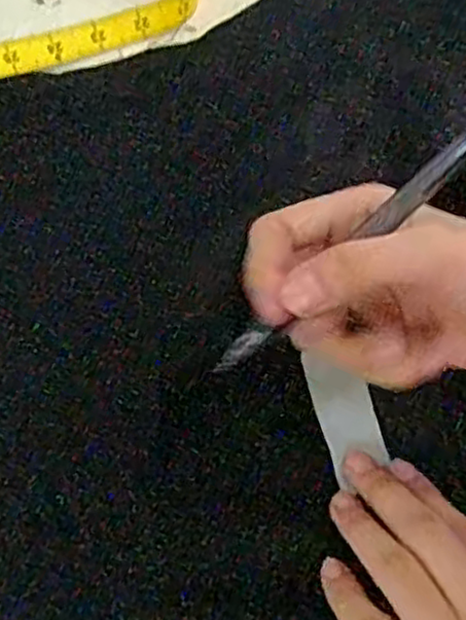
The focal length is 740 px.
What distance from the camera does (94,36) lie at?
0.396 metres

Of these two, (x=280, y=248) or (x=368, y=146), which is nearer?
(x=280, y=248)

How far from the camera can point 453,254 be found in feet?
0.849

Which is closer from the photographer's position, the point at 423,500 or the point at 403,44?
the point at 423,500

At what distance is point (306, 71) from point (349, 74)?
2.4 centimetres

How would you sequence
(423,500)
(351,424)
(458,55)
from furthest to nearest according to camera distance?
(458,55)
(351,424)
(423,500)

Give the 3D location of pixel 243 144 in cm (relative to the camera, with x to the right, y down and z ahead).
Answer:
(0.6, -9.6, 42.4)

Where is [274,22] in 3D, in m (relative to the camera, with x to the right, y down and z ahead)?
(0.023, -0.161, 0.405)

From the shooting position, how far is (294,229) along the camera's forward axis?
0.280m

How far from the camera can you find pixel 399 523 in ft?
0.889

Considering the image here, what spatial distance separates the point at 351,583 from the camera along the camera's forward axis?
0.263 m

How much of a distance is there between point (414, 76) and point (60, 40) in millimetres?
192

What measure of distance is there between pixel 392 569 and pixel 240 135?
0.837ft

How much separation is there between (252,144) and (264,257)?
0.169m

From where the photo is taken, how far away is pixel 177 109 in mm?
422

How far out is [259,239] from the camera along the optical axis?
0.911 ft

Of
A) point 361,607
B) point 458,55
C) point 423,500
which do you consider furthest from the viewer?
point 458,55

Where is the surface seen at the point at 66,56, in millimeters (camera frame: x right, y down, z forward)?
(-90, -138, 390)

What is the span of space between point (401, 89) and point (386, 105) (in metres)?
0.011

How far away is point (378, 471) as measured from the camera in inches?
11.73

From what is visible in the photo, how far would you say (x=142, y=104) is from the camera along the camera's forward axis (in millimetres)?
421

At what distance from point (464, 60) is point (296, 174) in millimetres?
107

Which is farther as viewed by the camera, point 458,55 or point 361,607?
point 458,55
